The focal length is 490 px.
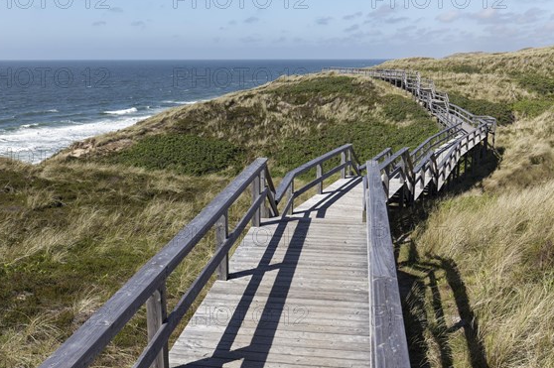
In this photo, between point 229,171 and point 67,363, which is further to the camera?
point 229,171

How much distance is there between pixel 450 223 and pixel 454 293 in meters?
2.48

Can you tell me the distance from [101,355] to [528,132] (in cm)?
2558

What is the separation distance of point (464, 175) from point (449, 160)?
4.46m

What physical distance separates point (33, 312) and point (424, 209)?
8419 mm

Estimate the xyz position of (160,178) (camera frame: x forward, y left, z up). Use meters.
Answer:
(16.04, 3.83, 0.20)

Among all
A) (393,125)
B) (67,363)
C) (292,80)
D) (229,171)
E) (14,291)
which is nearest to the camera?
(67,363)

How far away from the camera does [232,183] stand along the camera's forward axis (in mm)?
5958

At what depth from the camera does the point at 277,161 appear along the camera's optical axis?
1056 inches

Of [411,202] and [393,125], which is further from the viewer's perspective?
[393,125]

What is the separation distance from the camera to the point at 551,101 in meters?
36.4

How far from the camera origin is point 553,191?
9.54 metres

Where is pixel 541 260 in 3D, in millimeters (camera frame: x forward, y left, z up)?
(6133, -3284, -949)

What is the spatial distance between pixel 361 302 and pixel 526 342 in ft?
5.01

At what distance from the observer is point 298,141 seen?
30.2 m

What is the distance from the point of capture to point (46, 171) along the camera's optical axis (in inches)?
588

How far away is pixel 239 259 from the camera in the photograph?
6.28m

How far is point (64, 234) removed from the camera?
861 centimetres

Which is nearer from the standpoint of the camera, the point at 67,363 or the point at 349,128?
the point at 67,363

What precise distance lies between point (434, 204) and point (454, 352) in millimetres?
7306

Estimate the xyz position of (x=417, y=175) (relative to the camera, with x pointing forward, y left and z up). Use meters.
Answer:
(13.38, -3.82, 0.24)

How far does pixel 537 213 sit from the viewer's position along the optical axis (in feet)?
25.6

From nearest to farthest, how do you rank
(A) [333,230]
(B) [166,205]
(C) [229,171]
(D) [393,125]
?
1. (A) [333,230]
2. (B) [166,205]
3. (C) [229,171]
4. (D) [393,125]
